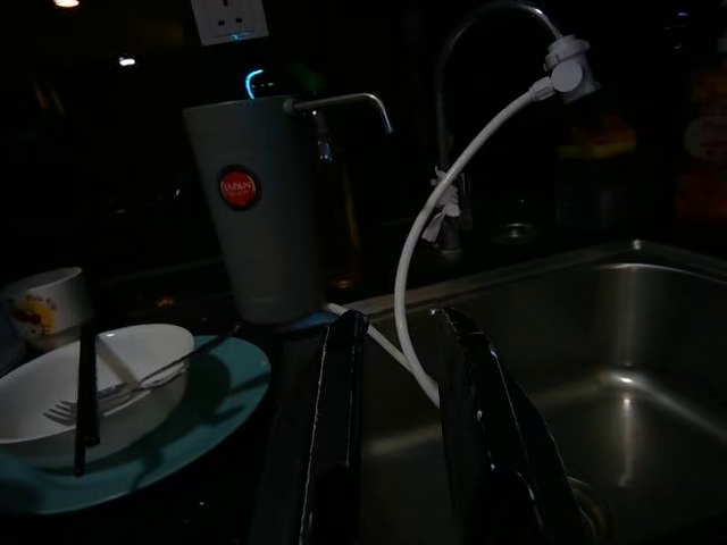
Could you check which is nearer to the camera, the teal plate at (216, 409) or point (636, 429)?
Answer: teal plate at (216, 409)
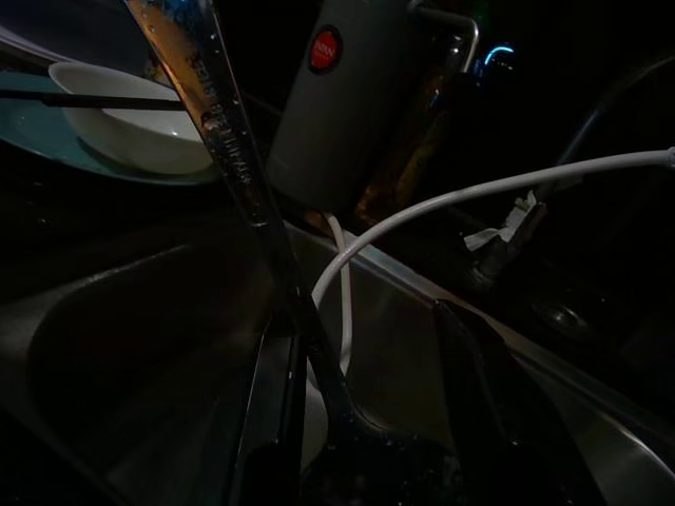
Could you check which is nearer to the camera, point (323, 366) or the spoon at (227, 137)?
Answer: spoon at (227, 137)
